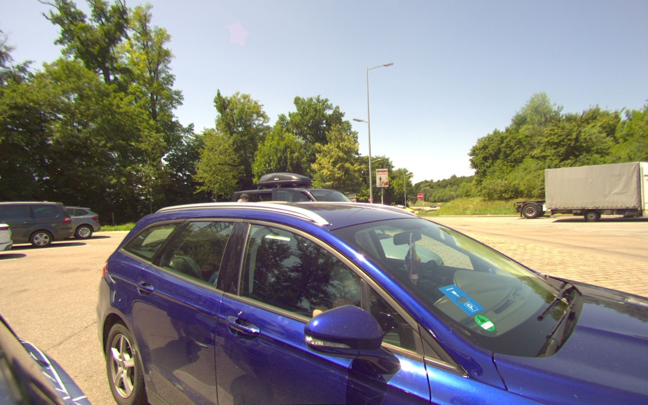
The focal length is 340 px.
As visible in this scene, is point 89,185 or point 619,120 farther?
point 619,120

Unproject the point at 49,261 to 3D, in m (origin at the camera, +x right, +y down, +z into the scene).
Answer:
(-7.59, 1.65, 9.48)

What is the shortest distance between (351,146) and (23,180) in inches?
844

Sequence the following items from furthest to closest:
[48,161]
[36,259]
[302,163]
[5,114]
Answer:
[302,163] > [48,161] > [5,114] > [36,259]

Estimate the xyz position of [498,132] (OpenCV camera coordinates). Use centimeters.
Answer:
(2609, -967, 4879)

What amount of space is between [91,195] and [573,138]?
45.0 meters

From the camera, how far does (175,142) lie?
39.8 m

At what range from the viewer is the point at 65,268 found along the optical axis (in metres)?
8.26

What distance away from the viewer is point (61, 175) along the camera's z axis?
88.4ft

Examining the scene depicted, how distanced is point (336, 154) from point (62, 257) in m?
17.0

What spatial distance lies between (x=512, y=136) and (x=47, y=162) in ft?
169

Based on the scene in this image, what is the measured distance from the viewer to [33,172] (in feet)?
73.5

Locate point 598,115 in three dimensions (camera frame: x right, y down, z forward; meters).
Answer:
(33.80, -10.14, 40.73)

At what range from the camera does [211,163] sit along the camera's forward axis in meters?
33.2

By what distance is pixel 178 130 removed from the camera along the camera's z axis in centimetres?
4250

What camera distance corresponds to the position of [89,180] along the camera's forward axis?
28505 mm

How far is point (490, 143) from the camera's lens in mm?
46862

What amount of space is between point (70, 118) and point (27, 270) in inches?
965

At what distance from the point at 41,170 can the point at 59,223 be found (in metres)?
13.7

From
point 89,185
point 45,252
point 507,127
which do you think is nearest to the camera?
point 45,252

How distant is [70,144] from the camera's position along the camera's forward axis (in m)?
25.5

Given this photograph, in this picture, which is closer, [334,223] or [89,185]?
[334,223]
